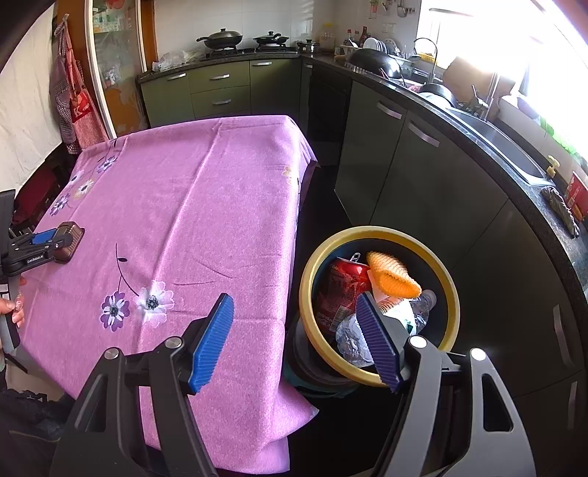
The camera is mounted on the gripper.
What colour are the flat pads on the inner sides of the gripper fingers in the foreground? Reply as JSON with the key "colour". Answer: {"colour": "blue"}
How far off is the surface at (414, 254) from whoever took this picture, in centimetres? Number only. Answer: 32.7
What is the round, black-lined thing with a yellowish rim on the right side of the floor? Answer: A trash bin
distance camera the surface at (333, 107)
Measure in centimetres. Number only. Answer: 104.0
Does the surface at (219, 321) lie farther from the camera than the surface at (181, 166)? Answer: no
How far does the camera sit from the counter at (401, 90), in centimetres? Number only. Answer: 56.2
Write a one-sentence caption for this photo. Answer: Robot grippers reach into a kitchen with a cloth-covered table and an open bin.
